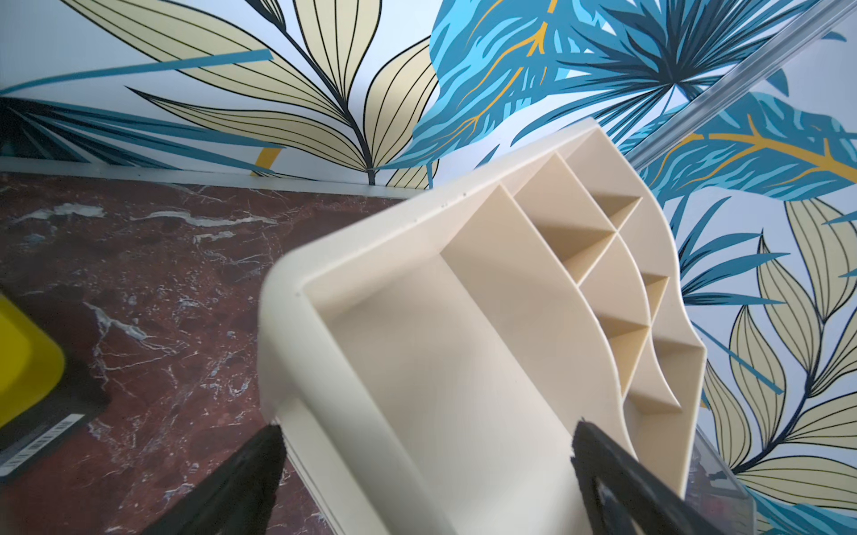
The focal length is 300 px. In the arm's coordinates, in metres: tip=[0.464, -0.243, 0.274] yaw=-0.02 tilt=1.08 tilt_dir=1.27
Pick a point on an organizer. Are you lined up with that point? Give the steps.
Organizer: pixel (463, 370)
Spot straight below the gripper: (304, 451)
Offset right in the picture ≈ 0.027 m
Offset up in the picture ≈ 0.025 m
Picture right, in the arm's axes = (cos(yaw), sin(yaw)) = (cos(-0.02), sin(-0.02)) = (1.000, -0.020)
Picture up, in the arm's axes = (-sin(yaw), cos(yaw)) = (0.020, 1.000)
Move = offset right × picture right + offset up × picture up = 0.027 × (1.000, -0.020) + 0.025 × (0.020, 1.000) = (0.028, 0.024) m
Goal = tip + move = (0.464, -0.243) + (0.028, 0.024) = (0.492, -0.219) m
Distance to move = √(0.028² + 0.024²) = 0.037 m
Lined up (within 0.02 m)? 0.037 ≥ 0.02, so no
